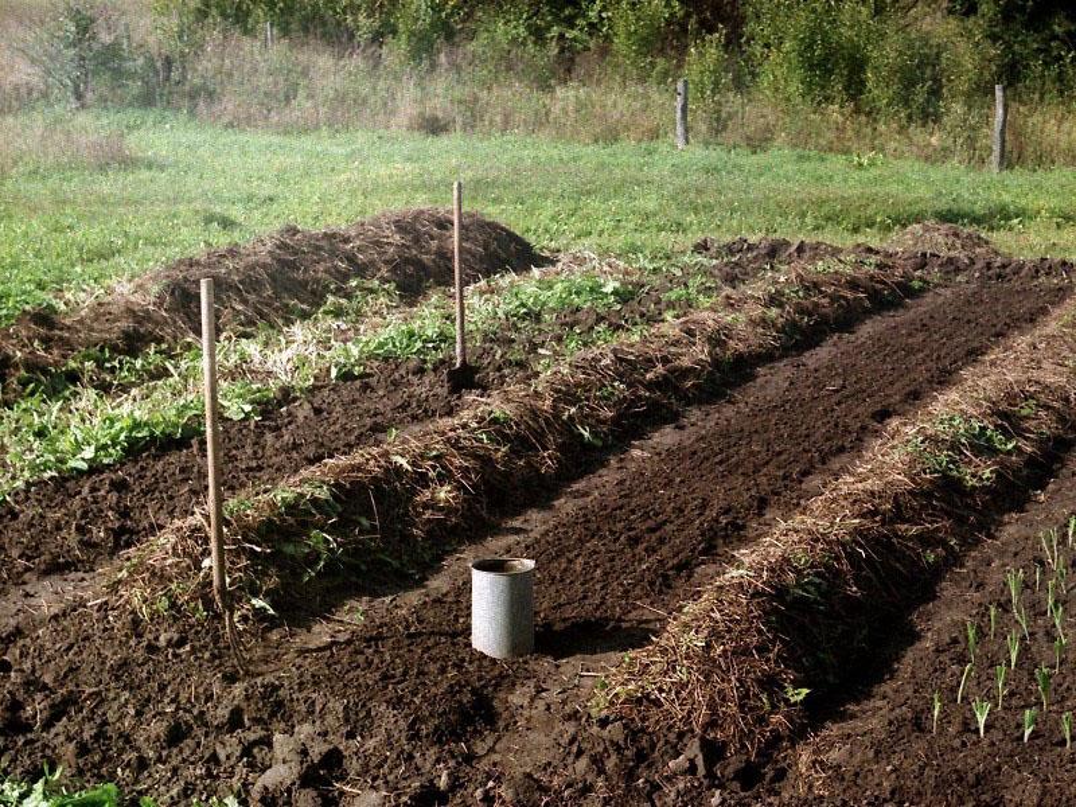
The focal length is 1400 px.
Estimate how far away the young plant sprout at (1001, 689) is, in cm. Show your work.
Opposite edges: (1001, 663), (999, 708)
True span ≈ 15.8 cm
Span in pixels = sqrt((1001 - 999)^2 + (708 - 663)^2) = 45 px
Depth = focal length * true span / span in pixels = 1400 * 15.8 / 45 = 491.6 cm
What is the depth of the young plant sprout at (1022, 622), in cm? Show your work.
Opposite edges: (1018, 604), (1027, 641)
True span ≈ 14.5 cm
Span in pixels = sqrt((1027 - 1018)^2 + (641 - 604)^2) = 38 px
Depth = focal length * true span / span in pixels = 1400 * 14.5 / 38 = 534.2 cm
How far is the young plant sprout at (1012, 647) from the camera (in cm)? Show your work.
Opposite edges: (1011, 630), (1015, 668)
True span ≈ 13.7 cm
Span in pixels = sqrt((1015 - 1011)^2 + (668 - 630)^2) = 38 px
Depth = focal length * true span / span in pixels = 1400 * 13.7 / 38 = 504.7 cm
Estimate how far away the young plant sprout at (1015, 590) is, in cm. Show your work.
Opposite edges: (1015, 568), (1015, 608)
True span ≈ 16.2 cm
Span in pixels = 608 - 568 = 40 px
Depth = focal length * true span / span in pixels = 1400 * 16.2 / 40 = 567.0 cm
